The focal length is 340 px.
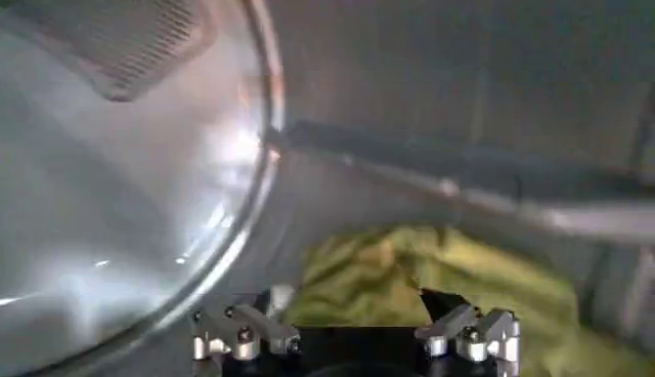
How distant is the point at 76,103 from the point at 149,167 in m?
0.108

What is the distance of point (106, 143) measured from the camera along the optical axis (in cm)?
42.0

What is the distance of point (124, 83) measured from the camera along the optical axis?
41.4cm

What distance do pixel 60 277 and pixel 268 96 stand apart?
35.4 centimetres

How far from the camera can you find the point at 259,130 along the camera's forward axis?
509mm

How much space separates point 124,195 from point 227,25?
26.3 centimetres

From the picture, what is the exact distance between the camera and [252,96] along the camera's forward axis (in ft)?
1.625

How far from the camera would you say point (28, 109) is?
0.366m

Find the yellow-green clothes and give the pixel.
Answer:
[430, 282]

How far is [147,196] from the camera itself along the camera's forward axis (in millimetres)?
459

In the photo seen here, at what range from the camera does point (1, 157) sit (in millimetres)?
361

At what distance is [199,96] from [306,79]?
0.151 meters

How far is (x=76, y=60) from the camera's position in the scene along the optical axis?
0.380 metres

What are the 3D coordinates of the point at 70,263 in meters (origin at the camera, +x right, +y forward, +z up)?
(-0.322, 0.417, -0.088)

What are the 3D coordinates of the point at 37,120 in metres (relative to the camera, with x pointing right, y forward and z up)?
(-0.324, 0.373, 0.081)

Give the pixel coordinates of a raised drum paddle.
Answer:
[461,178]
